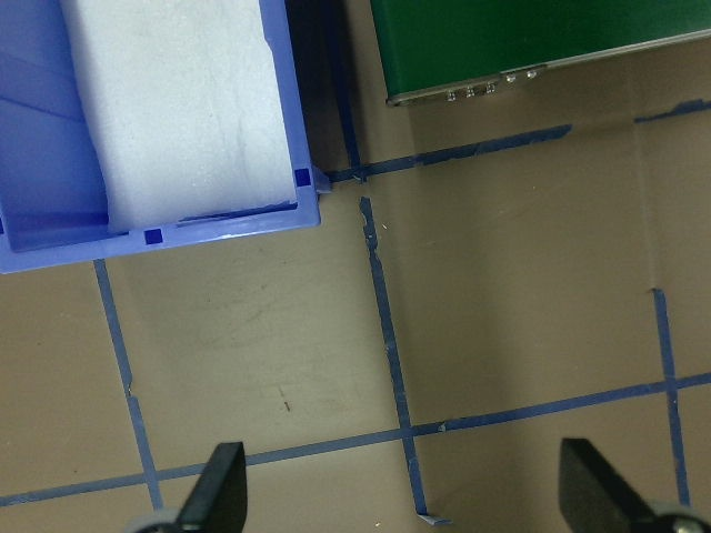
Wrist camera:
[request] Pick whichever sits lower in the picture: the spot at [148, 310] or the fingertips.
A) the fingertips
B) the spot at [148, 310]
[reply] A) the fingertips
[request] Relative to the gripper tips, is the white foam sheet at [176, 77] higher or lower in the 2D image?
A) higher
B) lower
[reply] A) higher
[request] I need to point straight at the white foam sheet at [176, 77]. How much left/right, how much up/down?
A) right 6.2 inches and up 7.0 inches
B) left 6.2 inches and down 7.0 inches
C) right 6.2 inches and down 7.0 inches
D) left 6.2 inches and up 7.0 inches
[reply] D) left 6.2 inches and up 7.0 inches
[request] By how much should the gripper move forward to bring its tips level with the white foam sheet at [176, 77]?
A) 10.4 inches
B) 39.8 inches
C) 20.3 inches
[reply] A) 10.4 inches
